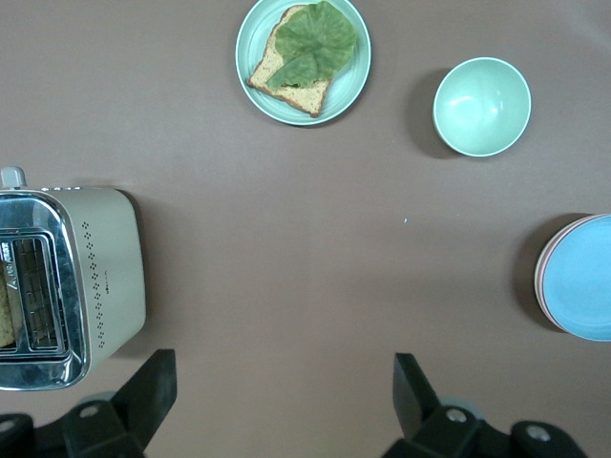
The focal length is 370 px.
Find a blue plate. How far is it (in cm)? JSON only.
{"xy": [576, 279], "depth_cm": 56.9}
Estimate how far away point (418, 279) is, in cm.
59.9
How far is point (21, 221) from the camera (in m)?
0.43
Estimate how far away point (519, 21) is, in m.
0.54
